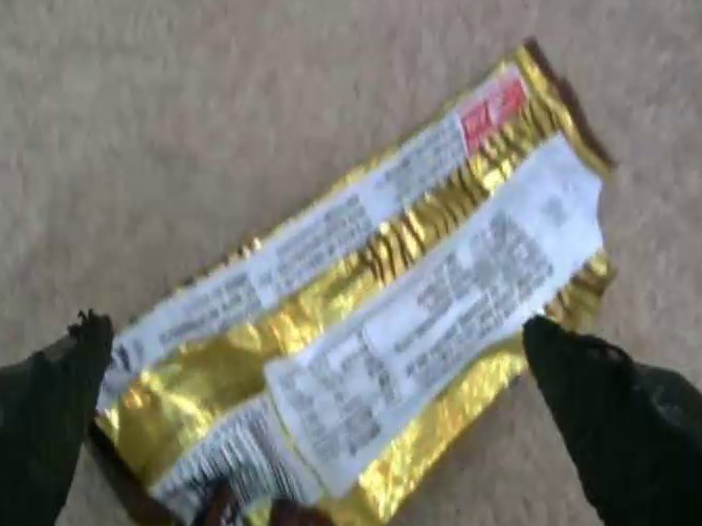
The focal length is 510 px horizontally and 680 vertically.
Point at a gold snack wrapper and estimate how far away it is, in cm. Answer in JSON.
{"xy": [284, 399], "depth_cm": 12.5}
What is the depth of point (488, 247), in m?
0.15
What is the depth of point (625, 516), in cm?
9.0
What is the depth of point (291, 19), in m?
0.17
